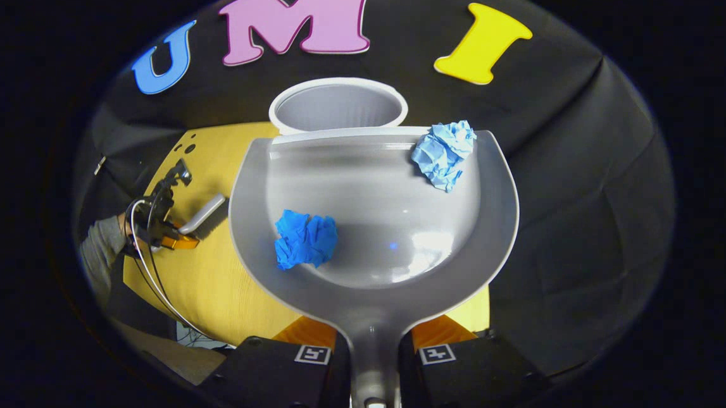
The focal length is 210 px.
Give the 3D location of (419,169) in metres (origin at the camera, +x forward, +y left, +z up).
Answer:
(0.161, -0.047, 0.033)

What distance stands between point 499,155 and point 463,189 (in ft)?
0.157

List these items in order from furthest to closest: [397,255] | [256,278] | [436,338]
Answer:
[397,255], [256,278], [436,338]

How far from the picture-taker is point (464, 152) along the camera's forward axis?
0.147 m

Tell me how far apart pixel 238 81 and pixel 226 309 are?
0.615 m

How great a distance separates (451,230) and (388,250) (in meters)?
0.054

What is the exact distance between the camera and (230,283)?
0.321 meters

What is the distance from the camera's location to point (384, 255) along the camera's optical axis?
5.77 inches

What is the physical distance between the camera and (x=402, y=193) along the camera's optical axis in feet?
0.521

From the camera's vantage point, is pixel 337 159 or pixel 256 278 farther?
pixel 337 159

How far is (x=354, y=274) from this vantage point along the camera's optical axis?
0.467 feet

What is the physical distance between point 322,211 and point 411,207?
71 mm

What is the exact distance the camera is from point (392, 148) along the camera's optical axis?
164 mm

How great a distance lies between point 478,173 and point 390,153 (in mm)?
81

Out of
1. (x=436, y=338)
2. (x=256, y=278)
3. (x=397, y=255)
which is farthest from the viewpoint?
(x=397, y=255)

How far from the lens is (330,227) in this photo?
15.4cm

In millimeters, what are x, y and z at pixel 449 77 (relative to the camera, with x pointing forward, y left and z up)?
(339, -189, 325)

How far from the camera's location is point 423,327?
87mm

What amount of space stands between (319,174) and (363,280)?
0.338 feet

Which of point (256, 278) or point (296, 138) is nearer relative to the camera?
point (256, 278)

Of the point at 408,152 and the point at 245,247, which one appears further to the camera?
the point at 408,152

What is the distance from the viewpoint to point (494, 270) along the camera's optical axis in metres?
0.099

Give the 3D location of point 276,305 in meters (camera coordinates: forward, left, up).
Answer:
(0.312, 0.166, -0.217)
